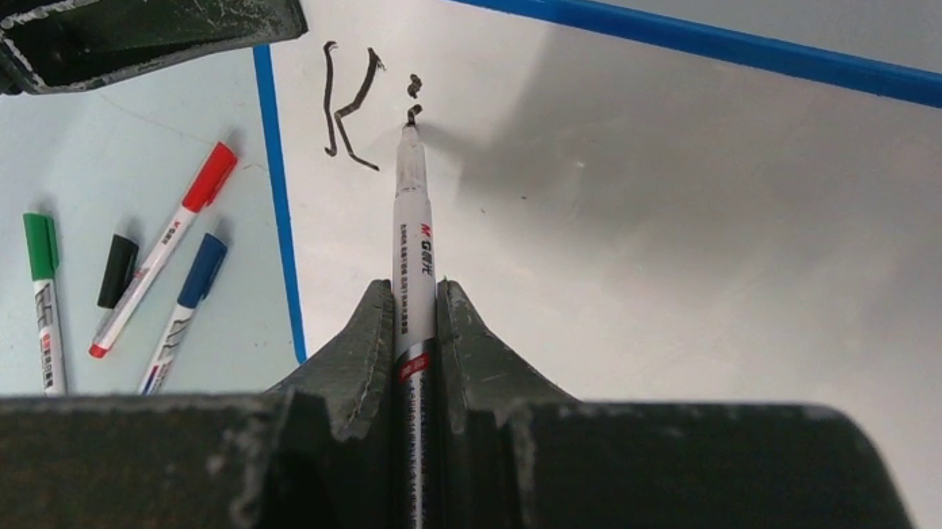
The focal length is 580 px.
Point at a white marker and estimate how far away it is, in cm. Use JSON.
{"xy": [414, 276], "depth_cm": 13.0}
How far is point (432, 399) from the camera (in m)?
0.102
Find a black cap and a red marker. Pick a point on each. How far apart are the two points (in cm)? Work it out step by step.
Black cap: pixel (123, 249), depth ≈ 33.6 cm
Red marker: pixel (219, 165), depth ≈ 33.3 cm
Difference in the image plane ≈ 7.5 cm
Depth difference = 33.6 − 33.3 = 0.3 cm
Distance = √(difference in the image plane² + depth difference²) = √(7.5² + 0.3²) = 7.5 cm
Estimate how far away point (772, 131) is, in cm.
14.1
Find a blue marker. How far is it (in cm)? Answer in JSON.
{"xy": [211, 253], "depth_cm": 32.7}
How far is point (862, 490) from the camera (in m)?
0.031
